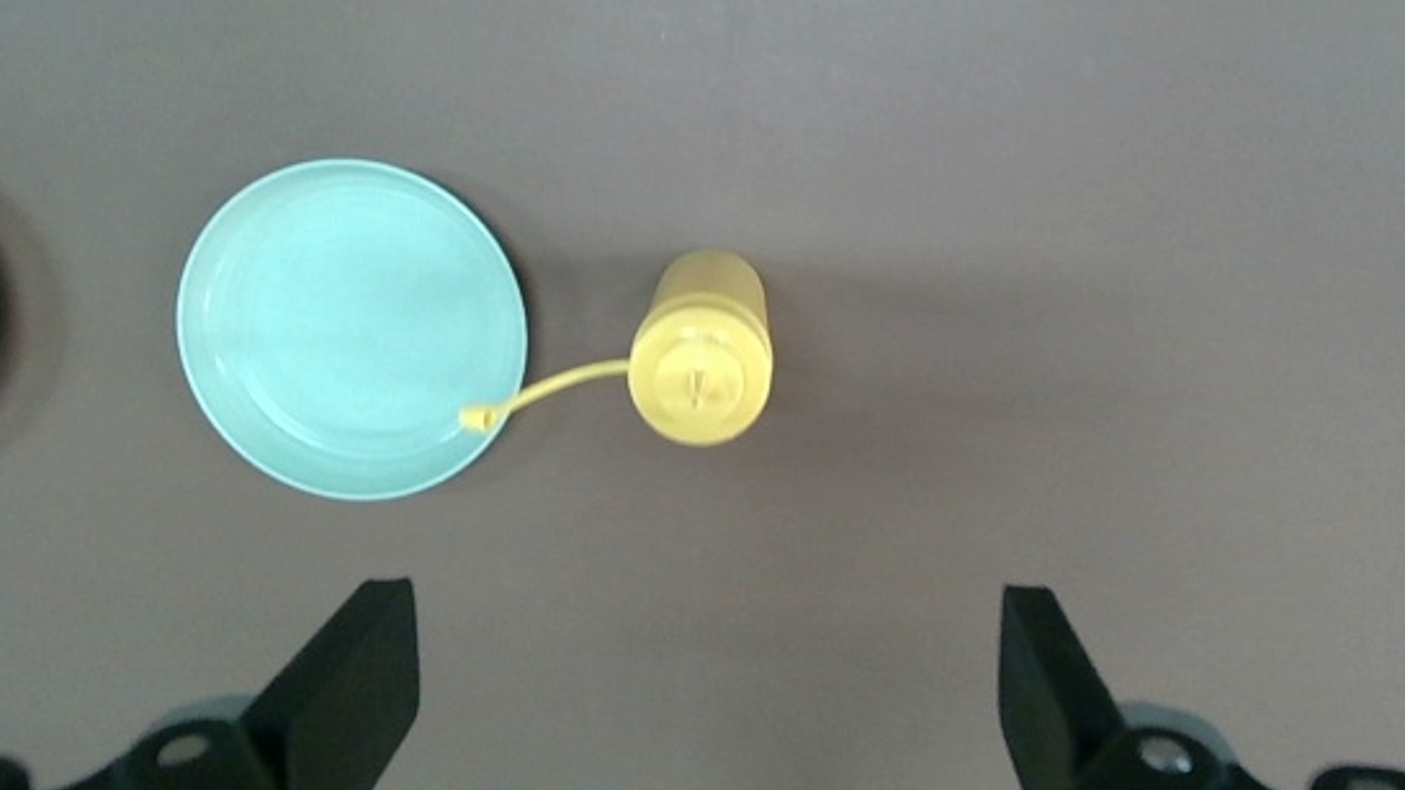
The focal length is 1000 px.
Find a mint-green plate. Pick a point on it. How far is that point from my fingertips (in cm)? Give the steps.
Where the fingertips would meet: pixel (717, 611), depth ≈ 16.4 cm
Mint-green plate: pixel (351, 307), depth ≈ 58.0 cm
Ahead = object depth - fingertip depth = 58.0 - 16.4 = 41.6 cm
Right of the fingertips ≈ -24.2 cm
Down from the fingertips ≈ -2.5 cm
Distance = √(ahead² + right² + down²) = √(41.6² + (-24.2)² + (-2.5)²) = 48.2 cm
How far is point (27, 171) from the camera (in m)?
0.572
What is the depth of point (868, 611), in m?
0.622
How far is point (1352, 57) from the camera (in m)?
0.575
